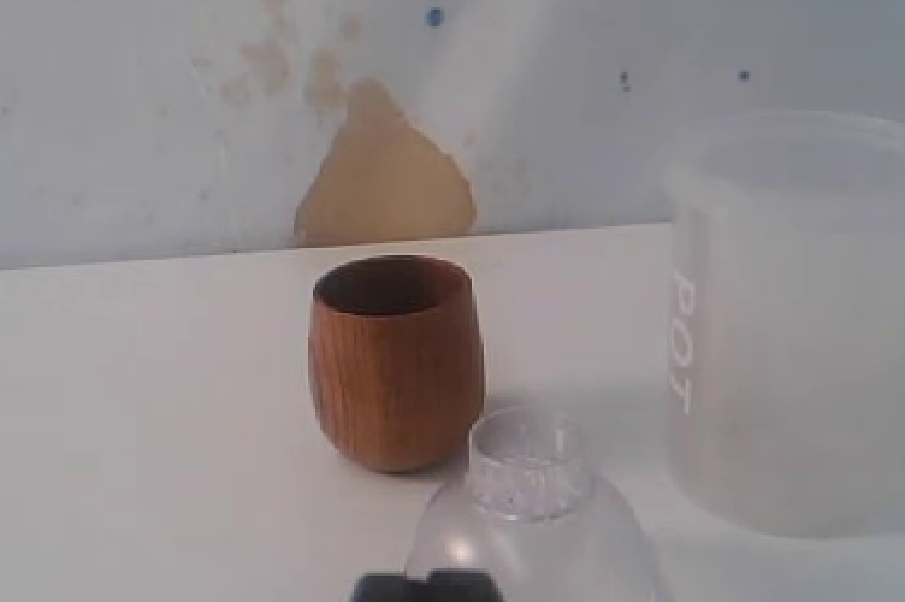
[request] Tap the brown wooden cup seen at (398, 386) on its left side, camera view. Does the brown wooden cup seen at (398, 386) end up closer or farther, relative to the frosted translucent cup seen at (809, 213)?
[reply] closer
[request] Is it accurate to tell a viewer of this photo that the frosted translucent cup seen at (809, 213) sits on the left side of the brown wooden cup seen at (398, 386)?
[reply] no
[request] Treated as a south-up map, would the brown wooden cup seen at (398, 386) lie to the south of the frosted translucent cup seen at (809, 213)?
[reply] no
